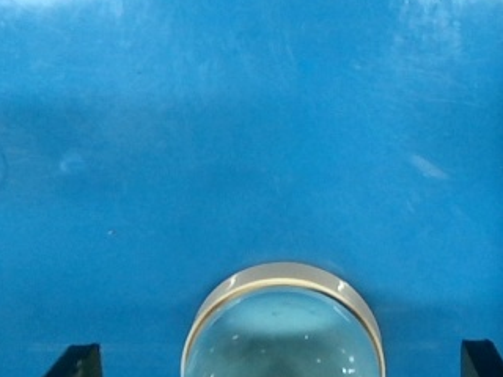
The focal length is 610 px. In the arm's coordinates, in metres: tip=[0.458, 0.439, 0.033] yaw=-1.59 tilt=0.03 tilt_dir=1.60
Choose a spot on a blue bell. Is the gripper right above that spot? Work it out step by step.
Blue bell: pixel (282, 376)
Where the gripper would land: (283, 341)
Offset right in the picture ≈ 0.000 m
Offset up in the picture ≈ -0.008 m
Picture right, in the arm's axes = (cos(yaw), sin(yaw)) = (cos(-1.59), sin(-1.59)) = (-0.019, -1.000)
Picture up, in the arm's axes = (-sin(yaw), cos(yaw)) = (1.000, -0.019)
Move = offset right × picture right + offset up × picture up = 0.000 × (-0.019, -1.000) + (-0.008) × (1.000, -0.019) = (-0.008, 0.000) m
New position = tip + move = (0.458, 0.439) + (-0.008, 0.000) = (0.450, 0.439) m
Length of the move = √((-0.008)² + 0.000²) = 0.008 m
Lined up (within 0.02 m)? 0.008 < 0.02, so yes
